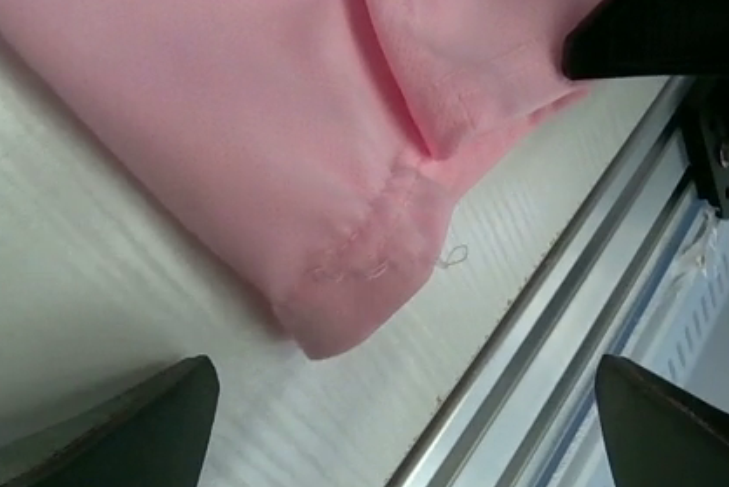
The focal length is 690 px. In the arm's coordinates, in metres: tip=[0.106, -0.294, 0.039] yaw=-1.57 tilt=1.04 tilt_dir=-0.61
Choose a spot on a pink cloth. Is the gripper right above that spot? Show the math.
Pink cloth: pixel (307, 48)
Where the gripper would land: (338, 358)
Gap right in the picture ≈ -0.003 m
Gap up in the picture ≈ 0.073 m
Picture right, in the arm's axes = (cos(yaw), sin(yaw)) = (cos(-1.57), sin(-1.57)) = (0.001, -1.000)
Picture up, in the arm's axes = (-sin(yaw), cos(yaw)) = (1.000, 0.001)
Move = gap right × picture right + gap up × picture up = -0.003 × (0.001, -1.000) + 0.073 × (1.000, 0.001) = (0.073, 0.003) m
Target = tip + move = (0.106, -0.294) + (0.073, 0.003) = (0.179, -0.291) m
Distance to move = √(0.073² + 0.003²) = 0.073 m
Lined up (within 0.02 m)? 0.073 ≥ 0.02, so no
